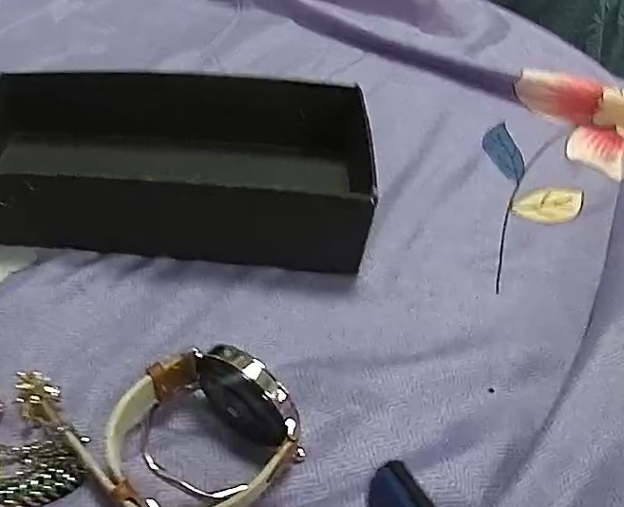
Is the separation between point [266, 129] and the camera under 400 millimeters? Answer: Yep
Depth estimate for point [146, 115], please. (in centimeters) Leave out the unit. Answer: 29.9
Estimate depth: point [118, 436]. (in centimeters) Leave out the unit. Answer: 17.2
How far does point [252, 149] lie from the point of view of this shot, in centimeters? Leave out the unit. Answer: 31.0
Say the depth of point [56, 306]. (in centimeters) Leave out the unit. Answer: 22.2
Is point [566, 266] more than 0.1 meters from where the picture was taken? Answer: Yep
